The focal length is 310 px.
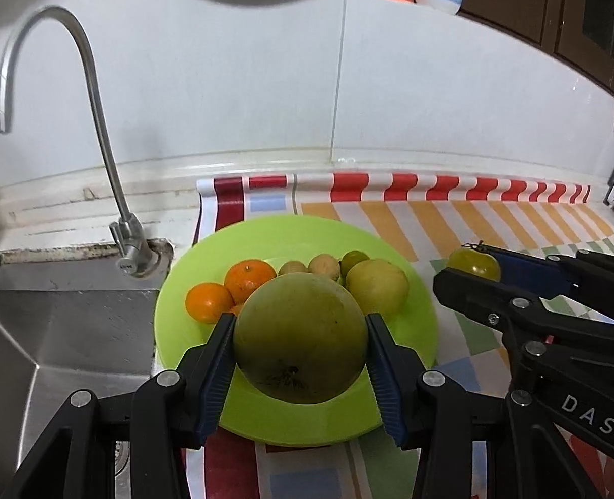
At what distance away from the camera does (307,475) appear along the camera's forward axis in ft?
0.500

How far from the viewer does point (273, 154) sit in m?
0.342

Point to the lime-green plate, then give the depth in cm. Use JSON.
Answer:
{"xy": [414, 302], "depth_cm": 24.3}

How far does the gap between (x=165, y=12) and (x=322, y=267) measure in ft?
0.937

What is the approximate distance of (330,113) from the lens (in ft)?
1.044

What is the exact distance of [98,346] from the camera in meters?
0.224

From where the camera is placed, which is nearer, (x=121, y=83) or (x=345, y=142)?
(x=121, y=83)

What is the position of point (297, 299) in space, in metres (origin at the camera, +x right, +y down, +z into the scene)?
(-0.003, 0.016, 0.097)

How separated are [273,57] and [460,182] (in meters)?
0.282

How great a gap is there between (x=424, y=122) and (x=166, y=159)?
31.2cm

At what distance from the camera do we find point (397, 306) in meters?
0.220

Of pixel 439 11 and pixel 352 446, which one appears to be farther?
pixel 439 11

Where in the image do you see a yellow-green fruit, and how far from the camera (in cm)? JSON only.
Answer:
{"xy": [377, 285], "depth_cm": 21.4}

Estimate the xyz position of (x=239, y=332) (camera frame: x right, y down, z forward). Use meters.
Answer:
(-0.023, 0.028, 0.101)

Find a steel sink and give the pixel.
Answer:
[26,342]

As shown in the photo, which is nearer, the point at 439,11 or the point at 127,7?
the point at 127,7

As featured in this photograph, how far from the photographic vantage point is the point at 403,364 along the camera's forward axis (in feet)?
0.282

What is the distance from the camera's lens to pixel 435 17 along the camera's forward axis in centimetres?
24.7

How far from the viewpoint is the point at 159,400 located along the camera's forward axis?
0.214ft

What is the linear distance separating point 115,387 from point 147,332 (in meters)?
0.060

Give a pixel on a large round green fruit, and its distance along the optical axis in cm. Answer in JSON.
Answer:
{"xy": [300, 338], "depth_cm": 9.1}
